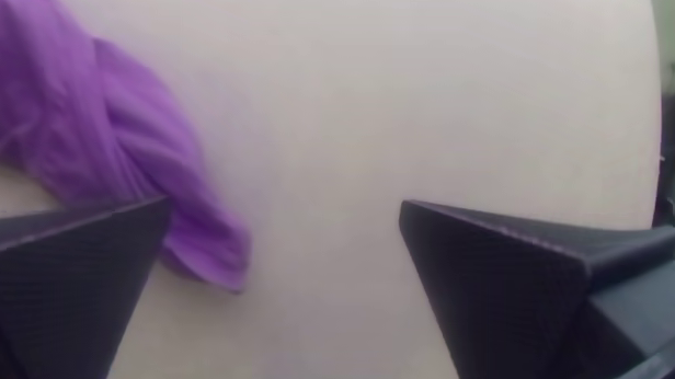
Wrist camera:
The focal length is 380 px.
what's the real distance the spot at <76, 64> to the spot at <583, 179>
Write numbers in words. thirty-three centimetres
How much distance separates the camera from the spot at <530, 80>? Write numbers in words. twenty-two centimetres
What's the camera's distance to the spot at <76, 64>? Write numbers in words. fifteen centimetres
What's the range from the camera to the spot at <286, 16>? Write numbers in words. twenty centimetres
From this vantage point, how far off is the spot at <462, 18>? Write numbers in words. twenty-one centimetres
Is it more than 8.7 centimetres from the camera to the spot at <281, 173>? Yes or no? yes
